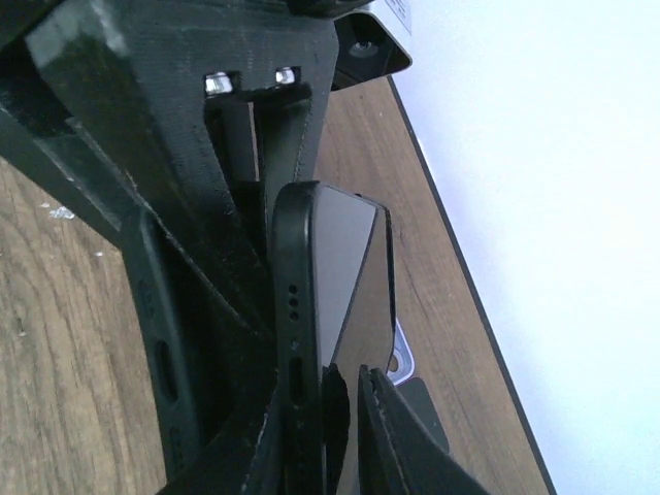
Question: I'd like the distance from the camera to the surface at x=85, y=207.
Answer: Somewhere near 8.5 centimetres.

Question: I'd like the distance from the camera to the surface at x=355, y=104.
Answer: Somewhere near 45.5 centimetres.

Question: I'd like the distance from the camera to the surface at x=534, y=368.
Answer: Somewhere near 44.6 centimetres.

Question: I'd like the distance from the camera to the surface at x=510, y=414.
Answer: Somewhere near 41.7 centimetres.

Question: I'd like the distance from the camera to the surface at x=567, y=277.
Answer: Somewhere near 41.1 centimetres.

